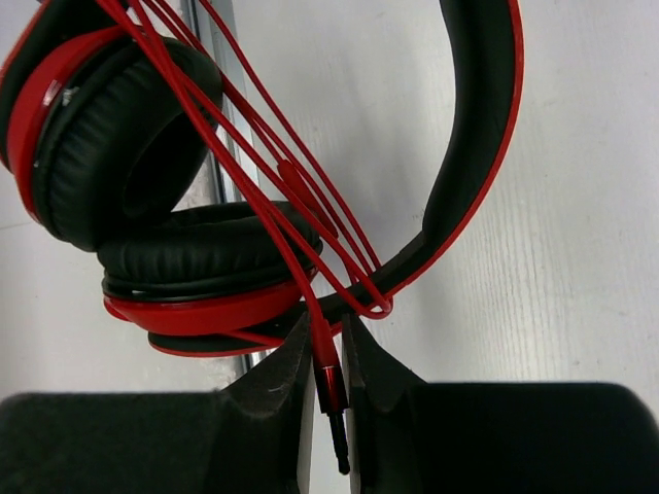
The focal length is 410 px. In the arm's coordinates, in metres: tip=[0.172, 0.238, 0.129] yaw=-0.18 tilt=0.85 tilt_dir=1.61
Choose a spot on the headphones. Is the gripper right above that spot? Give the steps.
Headphones: pixel (104, 151)
Spot straight below the gripper: (329, 313)
Gap right in the picture ≈ -0.074 m
Gap up in the picture ≈ 0.059 m
Picture right, in the arm's axes = (cos(yaw), sin(yaw)) = (cos(-0.18), sin(-0.18)) = (0.984, -0.179)
Picture up, in the arm's axes = (-sin(yaw), cos(yaw)) = (0.179, 0.984)
Move = gap right · picture right + gap up · picture up = -0.074 · (0.984, -0.179) + 0.059 · (0.179, 0.984) = (-0.062, 0.071) m
New position = tip + move = (0.172, 0.238) + (-0.062, 0.071) = (0.110, 0.309) m
Length of the move = √((-0.062)² + 0.071²) = 0.094 m
Lined up (within 0.02 m)? 0.094 ≥ 0.02, so no
